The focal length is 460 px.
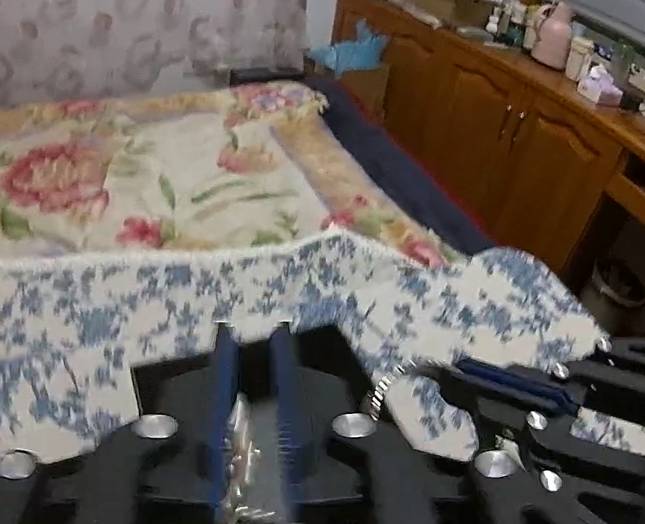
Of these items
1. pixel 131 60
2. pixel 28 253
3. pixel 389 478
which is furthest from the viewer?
pixel 131 60

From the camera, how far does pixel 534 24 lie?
1445 mm

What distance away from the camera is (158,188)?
0.909 m

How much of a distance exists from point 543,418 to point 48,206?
2.973ft

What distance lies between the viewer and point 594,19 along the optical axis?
139.2cm

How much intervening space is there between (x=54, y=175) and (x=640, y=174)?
5.104ft

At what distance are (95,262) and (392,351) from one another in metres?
0.546

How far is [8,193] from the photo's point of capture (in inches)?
31.22

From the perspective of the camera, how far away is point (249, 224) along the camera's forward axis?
2.842 feet

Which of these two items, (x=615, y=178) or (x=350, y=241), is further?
(x=615, y=178)

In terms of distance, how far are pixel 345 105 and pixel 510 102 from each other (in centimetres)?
56.6

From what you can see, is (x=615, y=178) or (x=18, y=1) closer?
(x=615, y=178)

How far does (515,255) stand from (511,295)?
69 millimetres

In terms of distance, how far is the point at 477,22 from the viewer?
5.057 feet

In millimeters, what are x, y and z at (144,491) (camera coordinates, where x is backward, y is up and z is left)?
(-62, -37, 26)

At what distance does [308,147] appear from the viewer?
1127mm

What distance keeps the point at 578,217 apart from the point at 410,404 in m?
1.210

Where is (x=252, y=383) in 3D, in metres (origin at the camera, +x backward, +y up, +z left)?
(-0.274, -0.075, 0.042)

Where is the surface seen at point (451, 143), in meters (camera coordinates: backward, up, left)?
(-1.645, 0.431, -0.495)

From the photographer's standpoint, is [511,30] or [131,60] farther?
[131,60]

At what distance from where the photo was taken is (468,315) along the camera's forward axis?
1.292 feet

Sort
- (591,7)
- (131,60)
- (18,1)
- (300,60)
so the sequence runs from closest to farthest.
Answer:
1. (18,1)
2. (591,7)
3. (131,60)
4. (300,60)

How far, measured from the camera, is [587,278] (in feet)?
4.875
